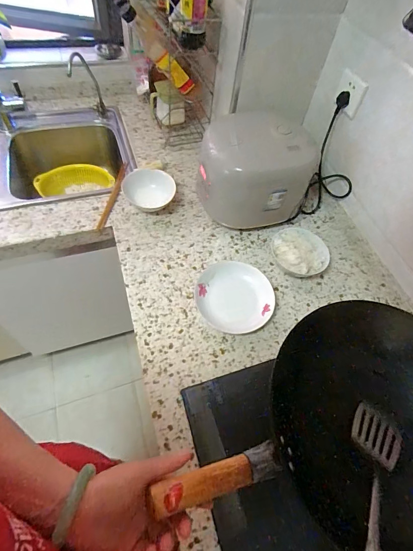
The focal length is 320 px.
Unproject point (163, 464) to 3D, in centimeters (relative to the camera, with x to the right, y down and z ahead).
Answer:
(-4.6, 20.8, 37.8)

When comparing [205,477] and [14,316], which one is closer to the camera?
[205,477]

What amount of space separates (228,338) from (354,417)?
26.0 centimetres

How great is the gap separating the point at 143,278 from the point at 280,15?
64.6 centimetres

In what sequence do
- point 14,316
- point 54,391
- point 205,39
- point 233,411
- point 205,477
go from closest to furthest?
point 205,477
point 233,411
point 205,39
point 14,316
point 54,391

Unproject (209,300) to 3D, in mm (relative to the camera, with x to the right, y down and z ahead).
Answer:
(9, 50, 705)

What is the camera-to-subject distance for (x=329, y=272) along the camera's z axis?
77.6 cm

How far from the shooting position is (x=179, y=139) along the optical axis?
3.182ft

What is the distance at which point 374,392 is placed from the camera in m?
0.555

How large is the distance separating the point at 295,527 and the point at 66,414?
1016 millimetres

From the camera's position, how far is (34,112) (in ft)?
3.264

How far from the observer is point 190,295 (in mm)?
716

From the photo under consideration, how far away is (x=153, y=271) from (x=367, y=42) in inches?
27.30

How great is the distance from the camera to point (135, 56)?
100.7 cm

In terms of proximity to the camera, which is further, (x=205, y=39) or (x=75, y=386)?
(x=75, y=386)

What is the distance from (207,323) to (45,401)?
0.938m

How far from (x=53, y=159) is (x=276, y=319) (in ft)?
2.829

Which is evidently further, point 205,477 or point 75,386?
point 75,386

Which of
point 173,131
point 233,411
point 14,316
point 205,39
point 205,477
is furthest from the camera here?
point 14,316

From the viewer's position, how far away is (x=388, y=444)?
0.516 meters

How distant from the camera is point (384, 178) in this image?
69.0 cm

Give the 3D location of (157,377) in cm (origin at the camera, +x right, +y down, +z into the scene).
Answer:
(-9.0, 18.5, 62.1)

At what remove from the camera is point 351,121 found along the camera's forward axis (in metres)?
0.730
